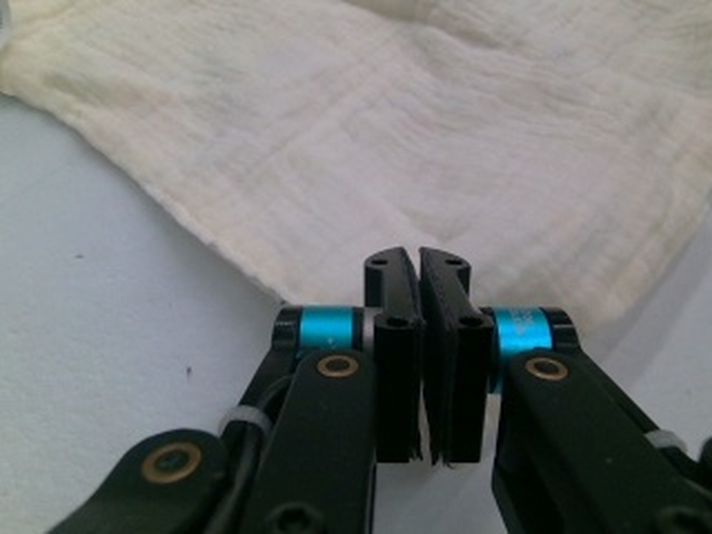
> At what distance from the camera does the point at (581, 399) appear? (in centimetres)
That's 6.0 centimetres.
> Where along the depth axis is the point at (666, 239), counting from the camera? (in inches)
Close to 6.0 inches.
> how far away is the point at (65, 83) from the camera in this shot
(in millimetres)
I'd say 203 millimetres.
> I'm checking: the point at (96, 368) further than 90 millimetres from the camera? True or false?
True.
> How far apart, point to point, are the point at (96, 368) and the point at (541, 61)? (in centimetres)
The distance is about 20.0 centimetres.
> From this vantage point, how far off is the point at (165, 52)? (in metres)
It's 0.212 metres away.
